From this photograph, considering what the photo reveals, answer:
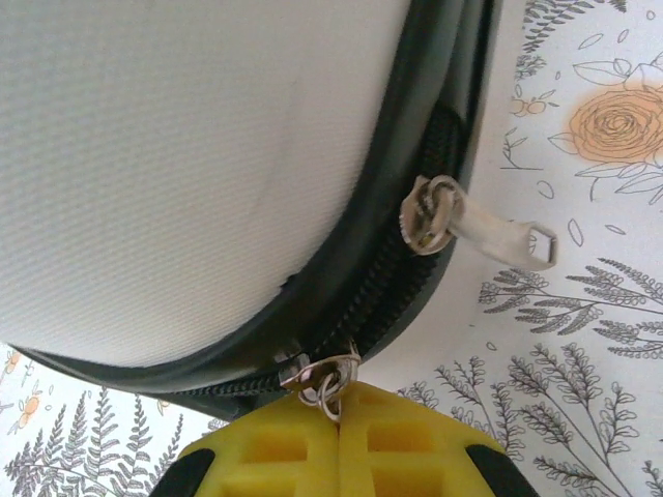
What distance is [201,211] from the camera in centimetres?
5.3

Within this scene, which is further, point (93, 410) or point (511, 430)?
point (93, 410)

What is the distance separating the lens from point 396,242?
0.240 feet

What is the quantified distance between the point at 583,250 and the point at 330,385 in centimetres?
13.4

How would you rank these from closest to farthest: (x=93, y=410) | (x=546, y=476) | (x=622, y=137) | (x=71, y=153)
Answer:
(x=71, y=153), (x=546, y=476), (x=622, y=137), (x=93, y=410)

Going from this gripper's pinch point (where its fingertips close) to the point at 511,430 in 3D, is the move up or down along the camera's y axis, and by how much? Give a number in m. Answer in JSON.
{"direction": "down", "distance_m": 0.030}

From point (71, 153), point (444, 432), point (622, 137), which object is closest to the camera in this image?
point (71, 153)

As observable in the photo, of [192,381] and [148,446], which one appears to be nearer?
[192,381]

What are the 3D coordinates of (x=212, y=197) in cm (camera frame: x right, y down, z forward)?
(-1.6, -0.7, 5.3)

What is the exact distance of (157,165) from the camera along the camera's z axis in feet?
0.155

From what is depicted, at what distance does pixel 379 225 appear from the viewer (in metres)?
0.071

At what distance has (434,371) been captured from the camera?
16.6 centimetres

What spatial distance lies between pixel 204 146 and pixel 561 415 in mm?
149

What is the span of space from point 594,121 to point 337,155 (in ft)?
0.576

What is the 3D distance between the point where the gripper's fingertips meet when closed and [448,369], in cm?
8.4

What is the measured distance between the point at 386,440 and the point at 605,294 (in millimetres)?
123

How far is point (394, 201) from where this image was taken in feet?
0.231

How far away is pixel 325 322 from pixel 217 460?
2.8 centimetres

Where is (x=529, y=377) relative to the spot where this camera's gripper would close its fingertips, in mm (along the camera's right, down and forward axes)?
(71, 12, 56)

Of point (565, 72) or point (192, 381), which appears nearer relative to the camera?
point (192, 381)

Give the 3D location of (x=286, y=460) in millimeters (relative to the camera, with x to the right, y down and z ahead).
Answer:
(-9, 38, 73)

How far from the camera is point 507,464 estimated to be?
0.195 ft

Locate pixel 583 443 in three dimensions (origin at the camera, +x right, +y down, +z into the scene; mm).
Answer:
(83, 65, 133)

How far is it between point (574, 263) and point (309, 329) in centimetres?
13.4

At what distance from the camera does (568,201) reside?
0.173 m

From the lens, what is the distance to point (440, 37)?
2.64 inches

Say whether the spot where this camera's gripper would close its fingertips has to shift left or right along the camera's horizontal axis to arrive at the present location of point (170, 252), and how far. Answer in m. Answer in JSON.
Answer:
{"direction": "left", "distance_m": 0.023}
